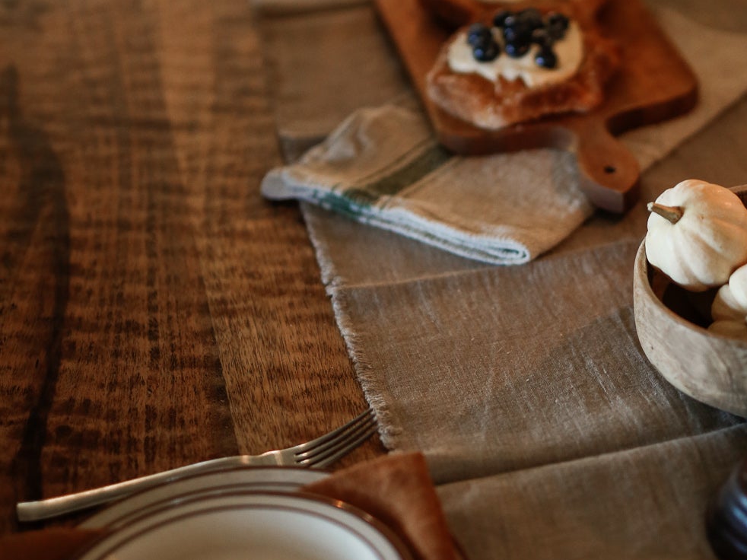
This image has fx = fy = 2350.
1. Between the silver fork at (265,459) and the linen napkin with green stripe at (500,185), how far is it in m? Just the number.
0.31
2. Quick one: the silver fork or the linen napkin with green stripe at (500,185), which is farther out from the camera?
linen napkin with green stripe
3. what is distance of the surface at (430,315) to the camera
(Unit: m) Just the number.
1.31
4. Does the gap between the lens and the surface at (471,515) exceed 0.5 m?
Yes
